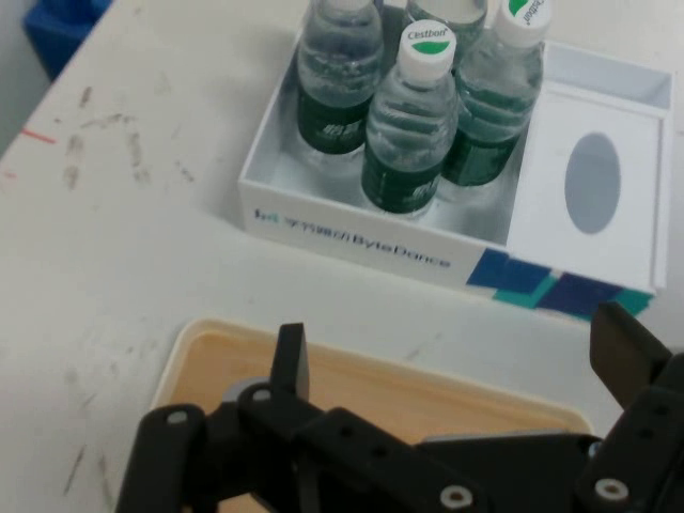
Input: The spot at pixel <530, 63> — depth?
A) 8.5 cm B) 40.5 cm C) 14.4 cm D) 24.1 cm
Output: B
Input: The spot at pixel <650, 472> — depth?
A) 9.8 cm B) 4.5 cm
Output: A
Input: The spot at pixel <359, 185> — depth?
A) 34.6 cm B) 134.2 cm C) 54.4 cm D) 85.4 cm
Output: C
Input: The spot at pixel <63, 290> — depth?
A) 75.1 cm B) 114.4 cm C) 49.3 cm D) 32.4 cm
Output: C
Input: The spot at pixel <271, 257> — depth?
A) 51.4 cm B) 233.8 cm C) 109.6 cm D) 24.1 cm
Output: A
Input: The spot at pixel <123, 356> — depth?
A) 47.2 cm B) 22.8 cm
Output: A
